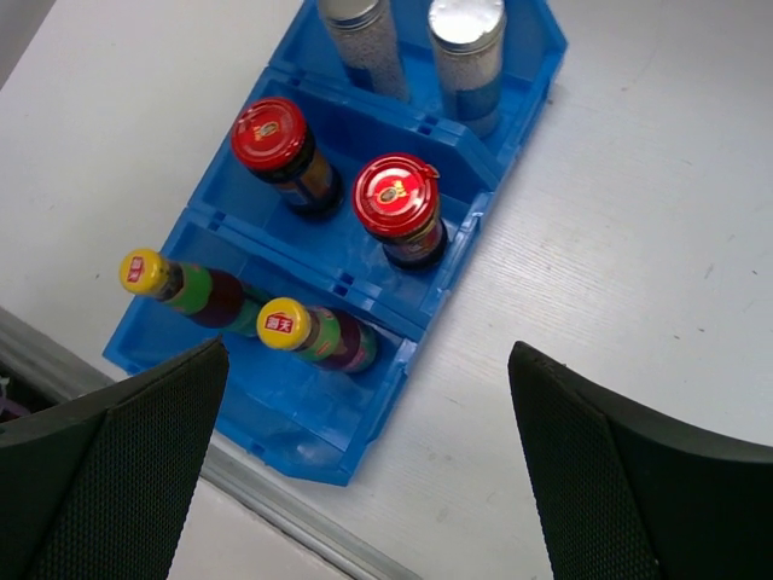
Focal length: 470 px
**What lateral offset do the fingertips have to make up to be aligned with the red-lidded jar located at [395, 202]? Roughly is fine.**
Right by 1 cm

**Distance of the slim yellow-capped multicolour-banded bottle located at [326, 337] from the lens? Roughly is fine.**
Approximately 34 cm

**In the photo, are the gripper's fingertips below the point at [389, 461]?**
No

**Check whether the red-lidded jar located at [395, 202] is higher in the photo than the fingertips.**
Yes

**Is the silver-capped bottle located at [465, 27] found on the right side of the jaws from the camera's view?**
Yes

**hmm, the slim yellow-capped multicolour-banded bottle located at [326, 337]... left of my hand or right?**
Left

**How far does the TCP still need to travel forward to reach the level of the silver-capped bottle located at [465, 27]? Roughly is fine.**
Approximately 31 cm

